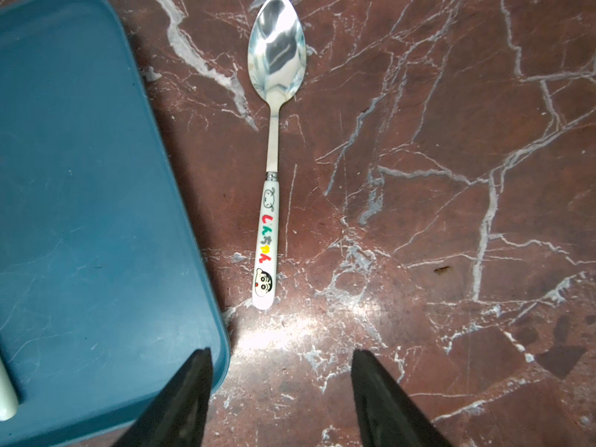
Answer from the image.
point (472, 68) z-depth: 17.2 centimeters
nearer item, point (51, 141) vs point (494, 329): point (51, 141)
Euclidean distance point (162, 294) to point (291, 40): 17.6 centimeters
